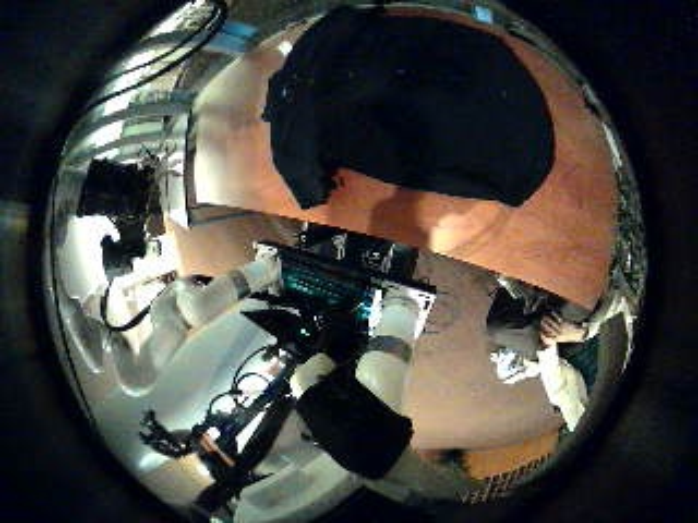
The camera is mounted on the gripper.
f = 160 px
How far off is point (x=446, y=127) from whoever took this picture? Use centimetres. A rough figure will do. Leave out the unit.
19
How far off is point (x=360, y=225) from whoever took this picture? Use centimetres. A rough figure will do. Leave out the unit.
32
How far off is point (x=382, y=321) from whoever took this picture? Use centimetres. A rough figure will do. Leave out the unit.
34
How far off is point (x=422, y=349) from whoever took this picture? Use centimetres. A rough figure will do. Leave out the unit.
123
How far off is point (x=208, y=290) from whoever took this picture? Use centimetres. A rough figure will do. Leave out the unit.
35
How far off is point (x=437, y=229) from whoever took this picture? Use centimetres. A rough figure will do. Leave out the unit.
26
